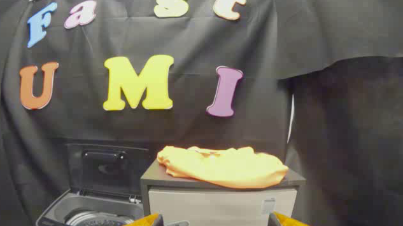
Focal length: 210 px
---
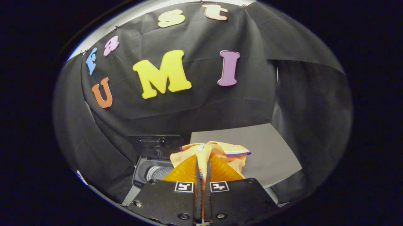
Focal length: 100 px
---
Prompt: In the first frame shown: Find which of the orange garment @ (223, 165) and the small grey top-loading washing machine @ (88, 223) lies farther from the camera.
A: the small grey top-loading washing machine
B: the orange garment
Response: A

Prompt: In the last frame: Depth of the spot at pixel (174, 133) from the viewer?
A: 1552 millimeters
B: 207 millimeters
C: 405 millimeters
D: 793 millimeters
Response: D

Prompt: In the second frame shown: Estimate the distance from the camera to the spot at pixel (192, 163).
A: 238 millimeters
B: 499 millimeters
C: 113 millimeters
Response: C

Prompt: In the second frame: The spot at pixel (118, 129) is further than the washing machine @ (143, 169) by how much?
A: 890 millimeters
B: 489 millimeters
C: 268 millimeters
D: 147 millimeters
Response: C

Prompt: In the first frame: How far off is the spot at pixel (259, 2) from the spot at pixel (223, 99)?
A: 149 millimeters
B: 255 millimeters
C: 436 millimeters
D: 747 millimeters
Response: D

